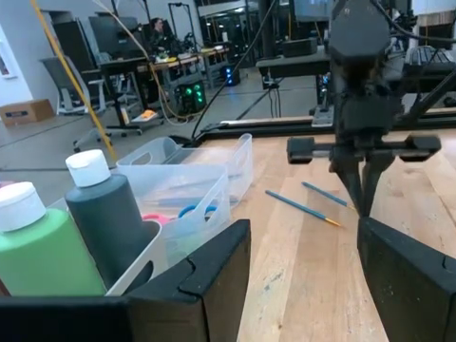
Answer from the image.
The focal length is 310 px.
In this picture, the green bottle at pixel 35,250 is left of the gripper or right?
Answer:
left
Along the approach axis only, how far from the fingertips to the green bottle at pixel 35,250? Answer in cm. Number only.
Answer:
6.7
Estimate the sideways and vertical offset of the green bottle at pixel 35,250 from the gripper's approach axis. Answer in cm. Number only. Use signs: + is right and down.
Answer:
-16.0, 5.5
